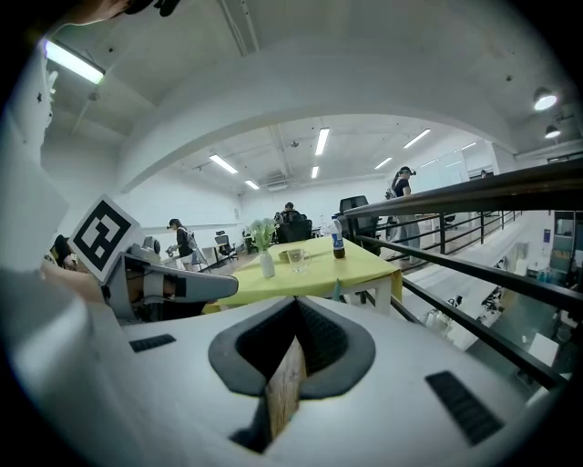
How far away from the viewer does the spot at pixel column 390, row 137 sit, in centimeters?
369 centimeters
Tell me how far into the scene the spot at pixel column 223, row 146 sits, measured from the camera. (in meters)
3.16 meters
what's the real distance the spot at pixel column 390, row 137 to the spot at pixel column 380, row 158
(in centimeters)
139 centimeters
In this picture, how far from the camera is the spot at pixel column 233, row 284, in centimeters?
15 centimeters
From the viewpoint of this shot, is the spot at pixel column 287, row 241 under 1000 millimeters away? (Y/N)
N
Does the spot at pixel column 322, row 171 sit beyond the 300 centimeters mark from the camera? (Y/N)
Y
